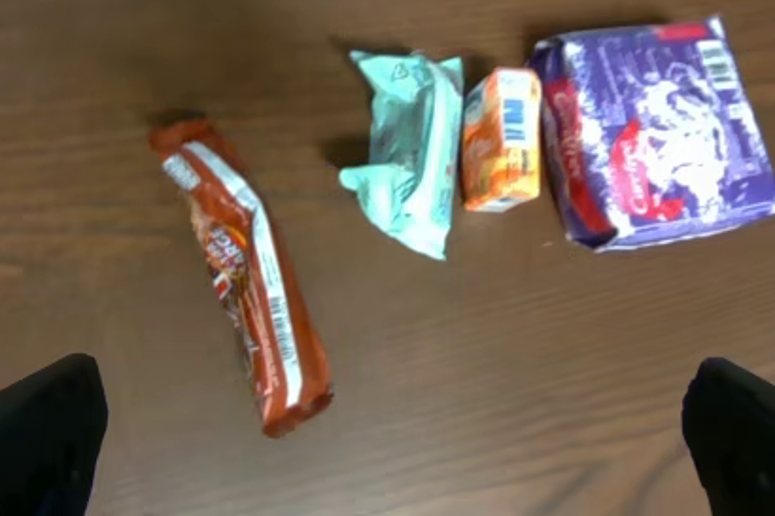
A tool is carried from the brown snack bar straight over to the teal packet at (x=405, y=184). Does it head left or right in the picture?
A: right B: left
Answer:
A
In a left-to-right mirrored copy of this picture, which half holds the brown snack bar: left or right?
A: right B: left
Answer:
A
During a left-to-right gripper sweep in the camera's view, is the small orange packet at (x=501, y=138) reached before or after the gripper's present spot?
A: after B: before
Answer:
A
